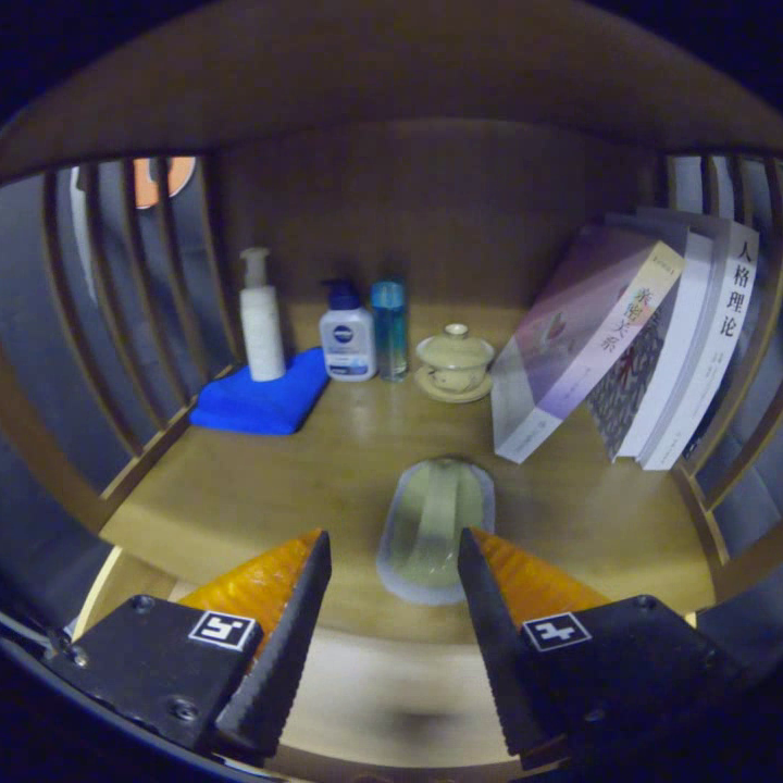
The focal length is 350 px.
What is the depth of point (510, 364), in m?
0.355
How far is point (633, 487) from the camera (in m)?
0.253
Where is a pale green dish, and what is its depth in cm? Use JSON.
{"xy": [435, 527], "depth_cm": 19.0}
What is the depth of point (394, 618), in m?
0.176
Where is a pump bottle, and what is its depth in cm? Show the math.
Location: (348, 339)
Edge pixels: (320, 333), (373, 330)
Size in the image = sqrt((373 - 320)^2 + (333 - 330)^2) = 53 px
True size: about 6.2 cm
Distance = focal length * true size / size in the image = 350 * 6.2 / 53 = 40.9 cm
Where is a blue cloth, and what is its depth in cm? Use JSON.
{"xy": [263, 400], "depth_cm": 35.5}
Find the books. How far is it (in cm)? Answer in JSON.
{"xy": [628, 331], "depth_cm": 20.5}
